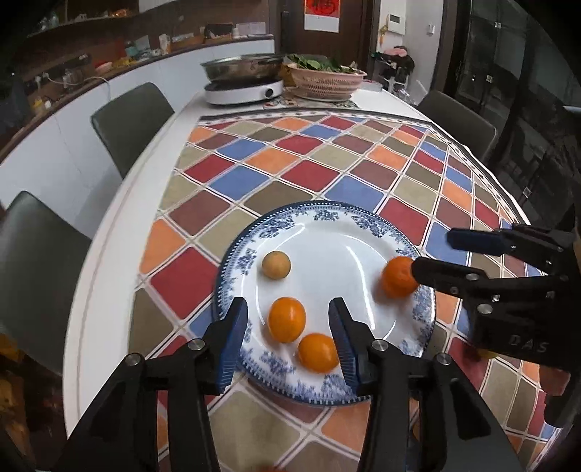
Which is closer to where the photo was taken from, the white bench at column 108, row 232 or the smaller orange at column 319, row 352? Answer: The smaller orange
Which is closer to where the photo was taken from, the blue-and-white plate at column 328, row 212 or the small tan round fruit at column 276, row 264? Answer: The small tan round fruit
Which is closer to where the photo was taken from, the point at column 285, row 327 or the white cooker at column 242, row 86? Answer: The point at column 285, row 327
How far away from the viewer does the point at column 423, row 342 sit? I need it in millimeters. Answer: 164 mm
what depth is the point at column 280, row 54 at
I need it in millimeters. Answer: 490 mm
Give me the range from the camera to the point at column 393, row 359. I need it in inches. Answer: 2.7 in
